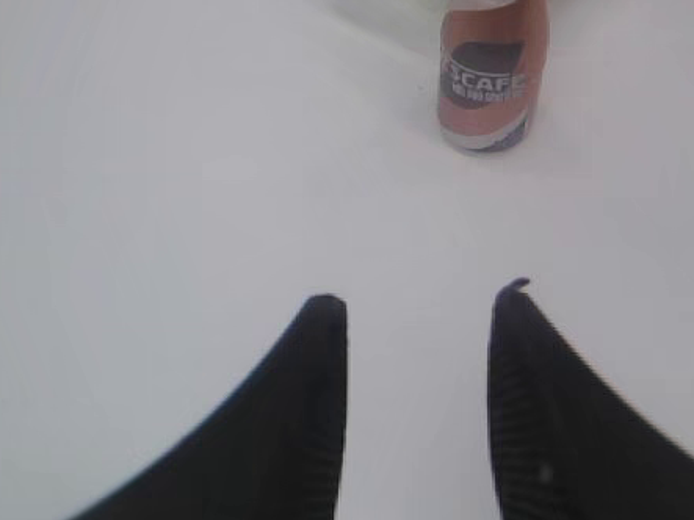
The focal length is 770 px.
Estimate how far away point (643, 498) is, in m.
0.07
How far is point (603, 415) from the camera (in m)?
0.08
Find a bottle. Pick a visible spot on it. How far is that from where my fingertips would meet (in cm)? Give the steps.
Where the fingertips would meet: pixel (417, 349), depth ~ 12.0 cm
Bottle: pixel (494, 30), depth ~ 38.3 cm
Ahead = object depth - fingertip depth = 38.3 - 12.0 = 26.3 cm
Right of the fingertips ~ 4.3 cm
Down from the fingertips ~ -9.0 cm
Straight-line distance = sqrt(ahead**2 + right**2 + down**2) = sqrt(26.3**2 + 4.3**2 + (-9.0)**2) = 28.1 cm
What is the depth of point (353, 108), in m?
0.48
